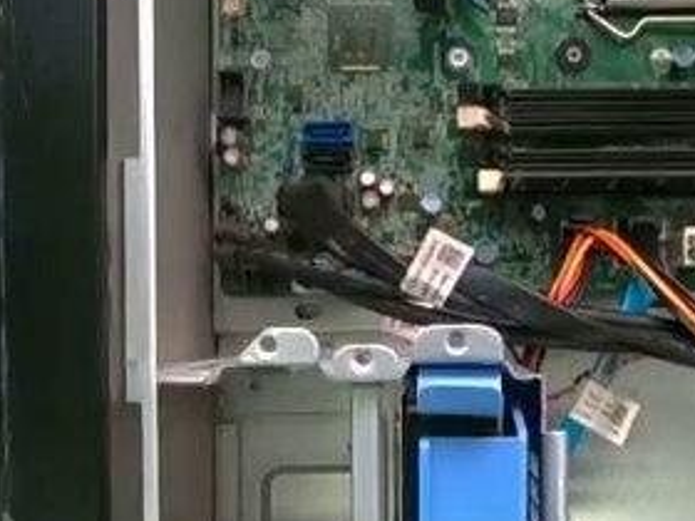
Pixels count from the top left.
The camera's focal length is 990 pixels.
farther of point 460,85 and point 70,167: point 460,85
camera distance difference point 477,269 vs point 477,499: 0.074 m
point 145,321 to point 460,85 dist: 0.166 m
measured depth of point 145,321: 0.183 m
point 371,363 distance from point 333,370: 0.007 m
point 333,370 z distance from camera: 0.188 m
